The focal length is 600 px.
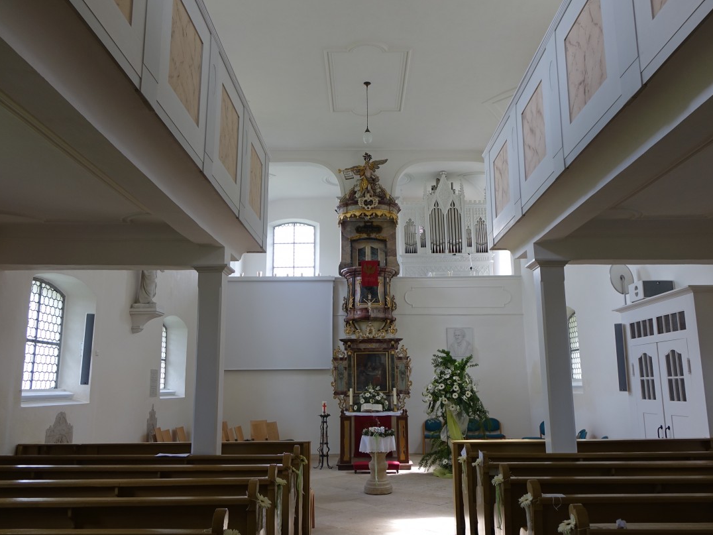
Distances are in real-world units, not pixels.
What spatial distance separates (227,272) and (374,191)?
278 inches

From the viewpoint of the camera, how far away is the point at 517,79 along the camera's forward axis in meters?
11.1

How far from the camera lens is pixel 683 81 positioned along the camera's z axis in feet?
10.3

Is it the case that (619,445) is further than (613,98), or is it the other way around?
(619,445)

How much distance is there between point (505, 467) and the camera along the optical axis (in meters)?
4.06

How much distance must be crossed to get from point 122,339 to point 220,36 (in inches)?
196

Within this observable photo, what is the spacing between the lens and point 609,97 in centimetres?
371

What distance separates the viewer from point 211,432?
6156mm

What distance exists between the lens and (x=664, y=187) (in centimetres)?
491

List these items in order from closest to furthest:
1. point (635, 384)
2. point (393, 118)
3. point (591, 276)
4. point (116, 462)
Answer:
point (116, 462) → point (635, 384) → point (591, 276) → point (393, 118)

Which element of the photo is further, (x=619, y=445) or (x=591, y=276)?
(x=591, y=276)

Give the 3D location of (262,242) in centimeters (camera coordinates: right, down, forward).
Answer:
(-115, -30, 738)

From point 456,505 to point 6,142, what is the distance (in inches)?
204

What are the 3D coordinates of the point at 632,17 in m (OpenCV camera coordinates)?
(1.57, -1.42, 3.41)

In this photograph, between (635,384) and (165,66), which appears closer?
(165,66)

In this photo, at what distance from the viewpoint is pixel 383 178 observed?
14.1 metres

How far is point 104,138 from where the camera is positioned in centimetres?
332

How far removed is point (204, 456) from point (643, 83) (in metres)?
4.62

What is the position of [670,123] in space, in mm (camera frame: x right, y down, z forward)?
(1741, -796, 3307)

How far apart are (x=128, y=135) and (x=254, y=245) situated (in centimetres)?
369

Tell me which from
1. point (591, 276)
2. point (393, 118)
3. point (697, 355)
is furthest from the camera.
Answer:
point (393, 118)

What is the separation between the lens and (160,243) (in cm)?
637

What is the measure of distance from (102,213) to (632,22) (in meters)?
4.65
